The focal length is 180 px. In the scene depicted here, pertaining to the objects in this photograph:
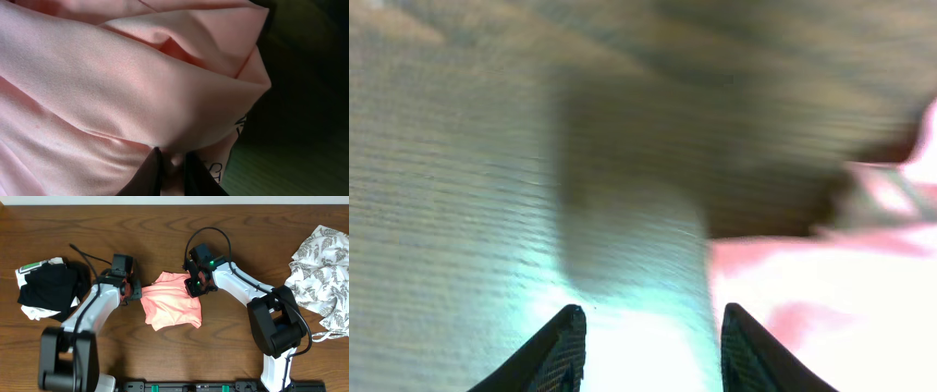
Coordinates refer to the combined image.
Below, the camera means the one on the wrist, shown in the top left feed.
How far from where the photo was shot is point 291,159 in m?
0.092

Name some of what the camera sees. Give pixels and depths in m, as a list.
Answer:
- pink fabric (125, 81): 0.091 m

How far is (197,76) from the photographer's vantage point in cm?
8.3

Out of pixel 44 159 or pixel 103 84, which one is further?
pixel 44 159

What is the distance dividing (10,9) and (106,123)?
8.4 centimetres

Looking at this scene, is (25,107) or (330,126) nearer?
(330,126)

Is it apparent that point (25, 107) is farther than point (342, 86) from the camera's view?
Yes

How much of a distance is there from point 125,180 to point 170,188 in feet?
0.106

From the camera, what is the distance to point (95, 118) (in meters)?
0.098

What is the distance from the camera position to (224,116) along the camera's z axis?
87 millimetres

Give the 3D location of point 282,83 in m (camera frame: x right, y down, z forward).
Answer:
(0.053, -0.007, 0.085)

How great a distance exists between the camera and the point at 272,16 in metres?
0.079

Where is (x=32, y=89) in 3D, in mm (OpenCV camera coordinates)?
(-81, -4, 102)

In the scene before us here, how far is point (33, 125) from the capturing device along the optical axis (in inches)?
4.37

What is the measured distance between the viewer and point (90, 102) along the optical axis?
0.317ft

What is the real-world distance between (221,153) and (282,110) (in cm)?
3.8

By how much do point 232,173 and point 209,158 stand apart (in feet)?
0.071

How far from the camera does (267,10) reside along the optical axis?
7.7 cm
